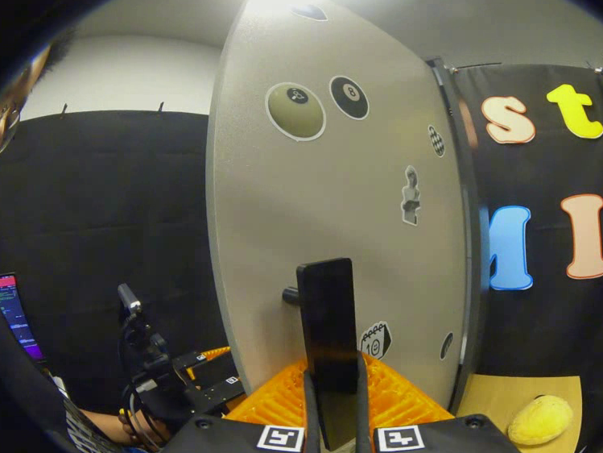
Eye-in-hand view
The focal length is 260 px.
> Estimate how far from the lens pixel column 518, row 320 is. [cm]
56.1 cm from the camera.
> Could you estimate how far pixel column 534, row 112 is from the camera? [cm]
I'd say 57.7 cm.
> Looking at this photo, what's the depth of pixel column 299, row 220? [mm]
It's roughly 141 mm from the lens.
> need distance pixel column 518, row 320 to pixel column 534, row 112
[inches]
34.2 in or so.
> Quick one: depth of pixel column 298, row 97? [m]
About 0.150 m.
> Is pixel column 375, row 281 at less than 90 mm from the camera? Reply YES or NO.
NO.
